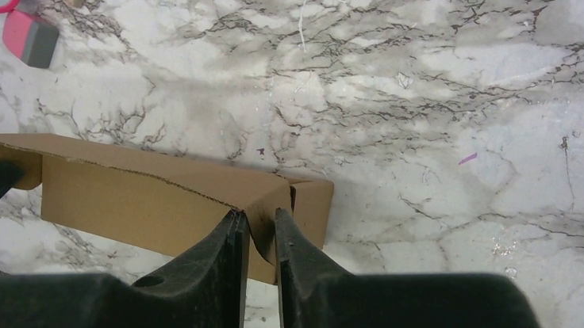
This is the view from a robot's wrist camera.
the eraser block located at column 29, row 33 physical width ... 5.3 cm.
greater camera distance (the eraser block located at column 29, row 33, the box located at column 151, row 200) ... The eraser block.
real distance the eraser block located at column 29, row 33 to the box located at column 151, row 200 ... 25.7 cm.
